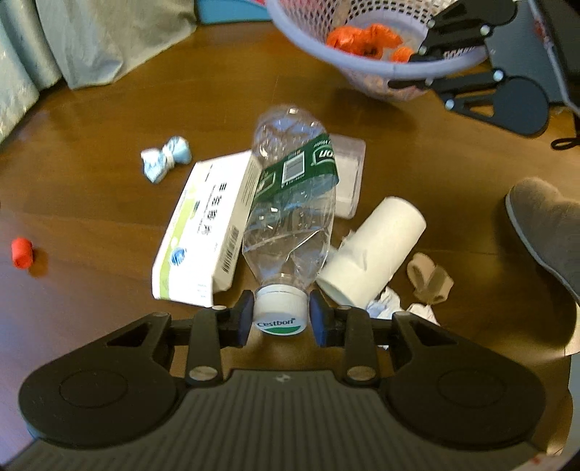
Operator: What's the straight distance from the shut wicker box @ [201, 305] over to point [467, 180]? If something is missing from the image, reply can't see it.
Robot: can't see it
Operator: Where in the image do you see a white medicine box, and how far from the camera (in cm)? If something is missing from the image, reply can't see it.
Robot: [207, 232], 20.6 centimeters
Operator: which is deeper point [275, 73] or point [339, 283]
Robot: Point [275, 73].
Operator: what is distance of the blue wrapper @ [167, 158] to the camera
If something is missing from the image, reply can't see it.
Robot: Maybe 27.4 centimeters.
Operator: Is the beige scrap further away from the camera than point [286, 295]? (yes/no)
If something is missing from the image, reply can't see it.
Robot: Yes
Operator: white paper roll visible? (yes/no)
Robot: Yes
